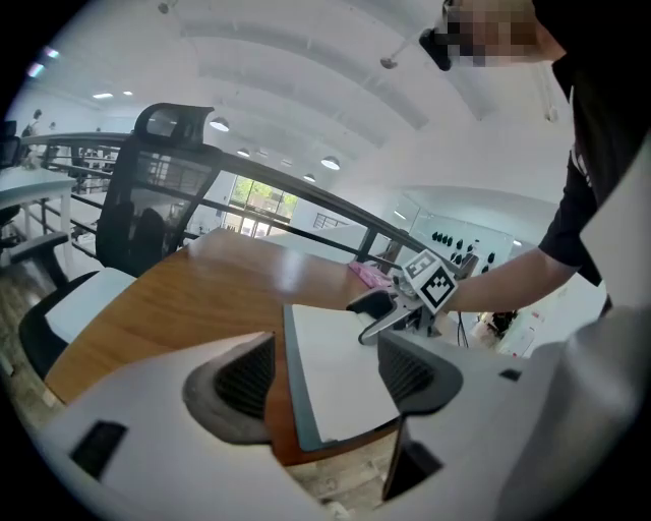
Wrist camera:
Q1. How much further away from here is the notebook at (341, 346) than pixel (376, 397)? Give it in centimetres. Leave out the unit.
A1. 6.9

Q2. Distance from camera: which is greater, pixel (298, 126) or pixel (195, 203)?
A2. pixel (298, 126)

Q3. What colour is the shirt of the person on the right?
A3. Black.

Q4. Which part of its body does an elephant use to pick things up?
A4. An elephant uses its trunk to pick things up.

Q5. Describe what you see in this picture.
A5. A gripper's view of a curved wooden table with an open notebook on it, a person's arm holding a device with a black-and-white marker, and an office chair by a railing.

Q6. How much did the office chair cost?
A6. Can't tell from the photo.

